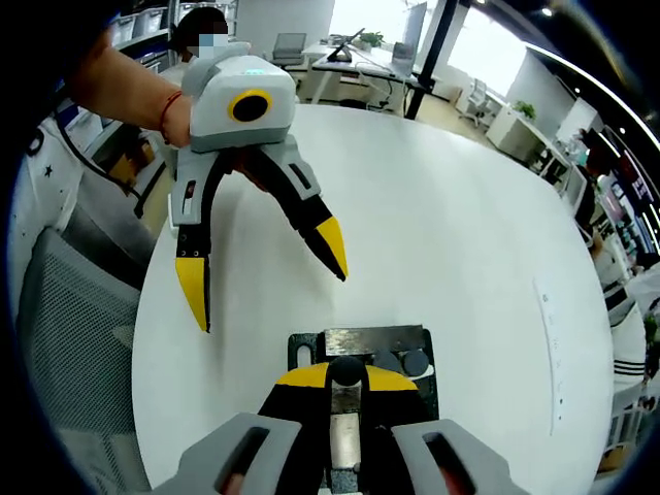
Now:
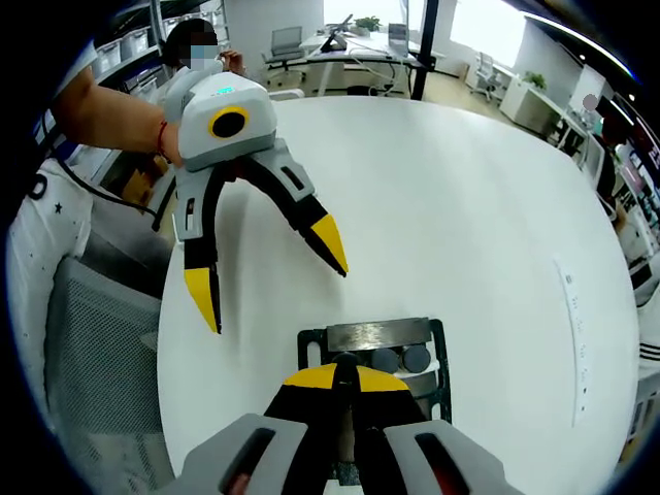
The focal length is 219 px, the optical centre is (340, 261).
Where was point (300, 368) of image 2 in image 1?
[290, 369]
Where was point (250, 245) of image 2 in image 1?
[241, 244]
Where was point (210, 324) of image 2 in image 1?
[199, 321]
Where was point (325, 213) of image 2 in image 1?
[330, 216]
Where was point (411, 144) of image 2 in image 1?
[406, 161]
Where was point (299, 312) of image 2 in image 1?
[290, 316]
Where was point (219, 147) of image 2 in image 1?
[233, 131]
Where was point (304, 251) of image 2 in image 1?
[300, 253]
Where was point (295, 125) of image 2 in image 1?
[294, 129]
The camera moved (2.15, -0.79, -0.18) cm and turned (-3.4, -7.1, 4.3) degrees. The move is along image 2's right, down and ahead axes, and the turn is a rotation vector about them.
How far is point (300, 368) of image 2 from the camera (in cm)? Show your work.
Same point in image 1: (290, 369)
Lens distortion: too large to triangulate
Depth ≈ 18.0 cm
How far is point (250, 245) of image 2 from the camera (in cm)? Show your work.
Same point in image 1: (241, 244)
Lens distortion: too large to triangulate
Depth ≈ 23.9 cm
